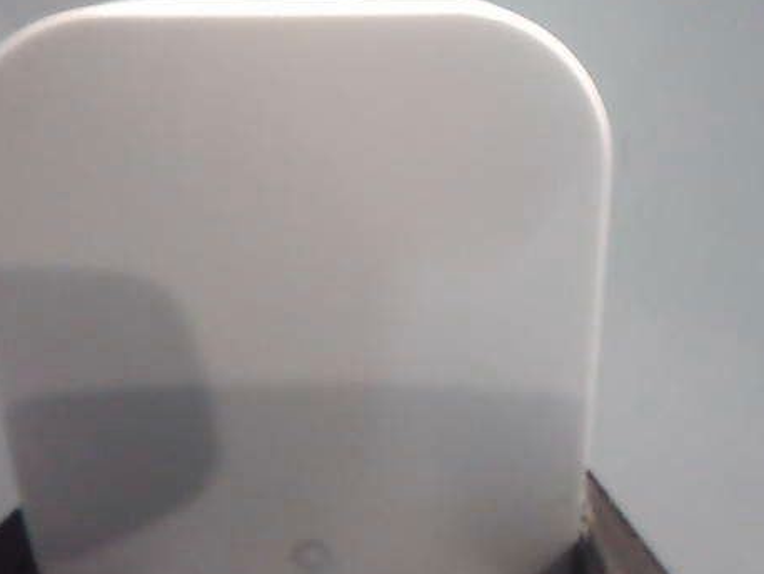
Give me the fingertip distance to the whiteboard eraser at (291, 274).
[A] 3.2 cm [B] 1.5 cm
A
